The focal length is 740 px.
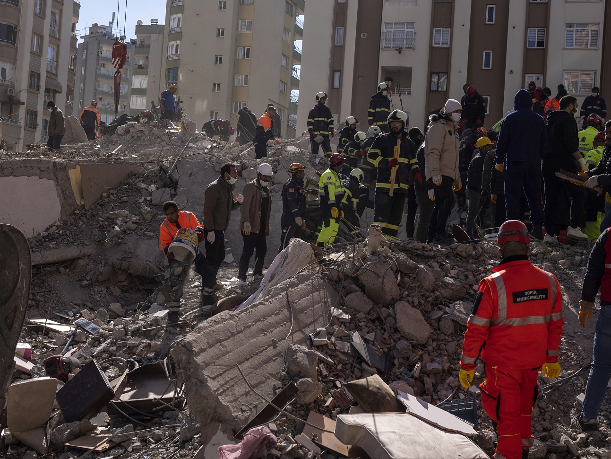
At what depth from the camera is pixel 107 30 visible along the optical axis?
62.6m

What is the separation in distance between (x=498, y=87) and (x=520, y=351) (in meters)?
26.2

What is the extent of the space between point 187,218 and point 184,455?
4179 mm

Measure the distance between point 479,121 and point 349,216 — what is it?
504cm

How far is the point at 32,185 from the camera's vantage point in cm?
1192

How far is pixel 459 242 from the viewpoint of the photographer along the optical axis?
8728 mm

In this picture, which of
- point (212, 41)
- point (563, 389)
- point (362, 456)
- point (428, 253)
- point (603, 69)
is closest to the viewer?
point (362, 456)

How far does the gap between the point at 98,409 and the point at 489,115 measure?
984 inches

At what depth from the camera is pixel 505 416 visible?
4686 mm

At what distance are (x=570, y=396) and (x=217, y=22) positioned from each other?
4370 cm

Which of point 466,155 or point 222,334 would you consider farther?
point 466,155

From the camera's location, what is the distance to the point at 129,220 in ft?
41.3

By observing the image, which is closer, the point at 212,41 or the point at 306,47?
the point at 306,47

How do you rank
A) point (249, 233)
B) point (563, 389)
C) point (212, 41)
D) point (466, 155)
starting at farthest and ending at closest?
1. point (212, 41)
2. point (466, 155)
3. point (249, 233)
4. point (563, 389)

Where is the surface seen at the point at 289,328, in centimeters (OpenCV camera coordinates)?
(-13, 84, 627)

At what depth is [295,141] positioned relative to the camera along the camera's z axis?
808 inches

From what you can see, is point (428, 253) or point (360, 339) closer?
point (360, 339)

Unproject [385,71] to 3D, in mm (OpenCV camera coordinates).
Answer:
(3313, -6581, 30778)

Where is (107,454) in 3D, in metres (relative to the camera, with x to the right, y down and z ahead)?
(-1.54, 1.74, 5.71)

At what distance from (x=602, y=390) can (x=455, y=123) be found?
4.85m

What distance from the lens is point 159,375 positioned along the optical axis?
6.95m

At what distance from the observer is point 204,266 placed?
368 inches

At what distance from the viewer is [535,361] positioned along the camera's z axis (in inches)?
184
